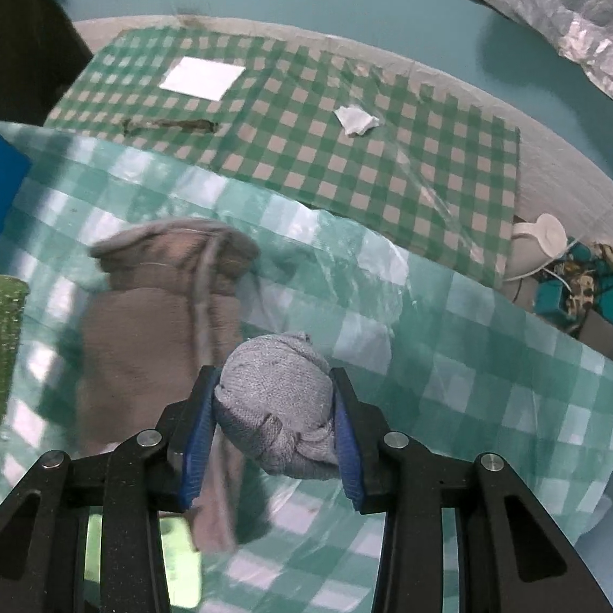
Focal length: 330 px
**Question:** Answer with the object that is smaller in real life, the white paper square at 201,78 or the grey rag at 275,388.
**Answer:** The grey rag

**Question:** where is the white paper square at 201,78 relative to the grey rag at 275,388 in camera left/right, up/down, forward/back terms? (Unit: centimetres)
**Answer:** Left by 16.8 centimeters, up by 52.8 centimeters, forward by 55.2 centimeters

